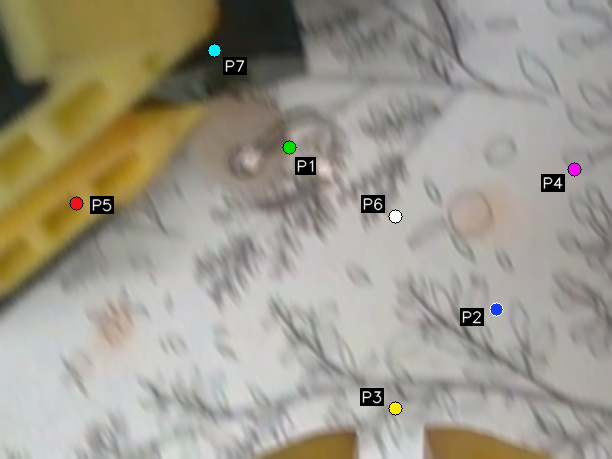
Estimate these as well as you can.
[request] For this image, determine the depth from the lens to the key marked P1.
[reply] 19.2 cm
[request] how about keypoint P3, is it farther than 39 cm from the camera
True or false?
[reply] false
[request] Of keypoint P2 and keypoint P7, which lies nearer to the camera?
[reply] keypoint P7
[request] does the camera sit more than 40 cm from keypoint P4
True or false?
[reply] false
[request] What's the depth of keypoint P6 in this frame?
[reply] 17.6 cm
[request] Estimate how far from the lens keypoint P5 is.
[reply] 15.4 cm
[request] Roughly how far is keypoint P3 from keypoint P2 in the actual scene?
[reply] 2.9 cm
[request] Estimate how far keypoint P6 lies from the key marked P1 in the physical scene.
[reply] 3.2 cm
